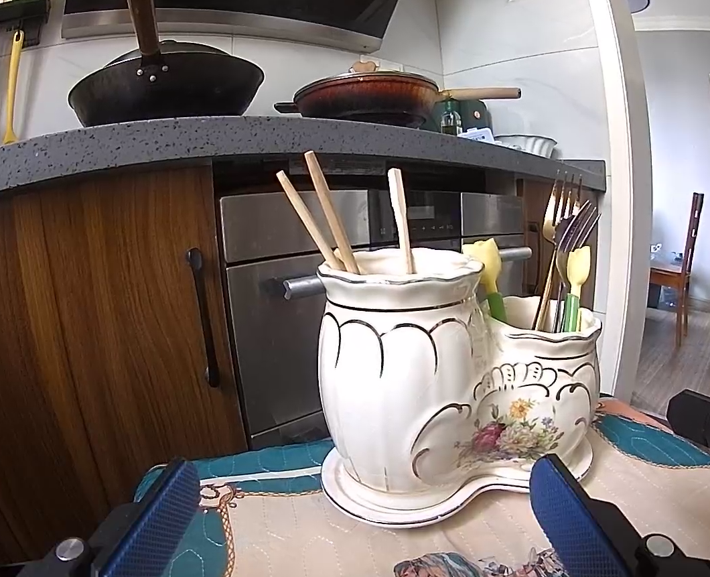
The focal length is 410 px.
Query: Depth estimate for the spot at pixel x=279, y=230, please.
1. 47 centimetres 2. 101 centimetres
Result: 1.
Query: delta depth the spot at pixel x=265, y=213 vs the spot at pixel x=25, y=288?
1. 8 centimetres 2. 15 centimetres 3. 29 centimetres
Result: 2.
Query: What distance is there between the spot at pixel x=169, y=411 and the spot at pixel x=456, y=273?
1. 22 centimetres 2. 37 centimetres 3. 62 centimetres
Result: 2.
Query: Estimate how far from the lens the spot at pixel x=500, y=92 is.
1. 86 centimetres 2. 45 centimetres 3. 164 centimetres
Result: 1.
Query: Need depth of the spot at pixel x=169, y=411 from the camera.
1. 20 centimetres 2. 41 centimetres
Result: 2.
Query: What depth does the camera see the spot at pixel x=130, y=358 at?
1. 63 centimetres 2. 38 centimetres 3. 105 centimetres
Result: 2.
